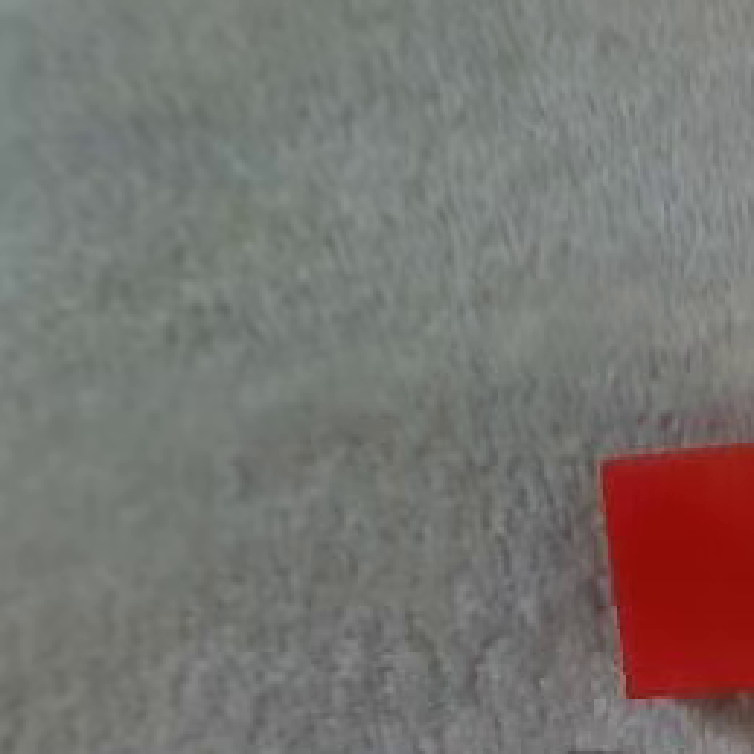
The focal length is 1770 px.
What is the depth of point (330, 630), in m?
0.334
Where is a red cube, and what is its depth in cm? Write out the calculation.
Location: (737, 595)
Edge pixels: (722, 448), (751, 688)
Apparent size = sqrt((751 - 722)^2 + (688 - 448)^2) = 242 px
True size ≈ 3.8 cm
Distance = focal length * true size / apparent size = 1770 * 3.8 / 242 = 27.8 cm
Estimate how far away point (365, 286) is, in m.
0.341
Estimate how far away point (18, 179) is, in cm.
36.1
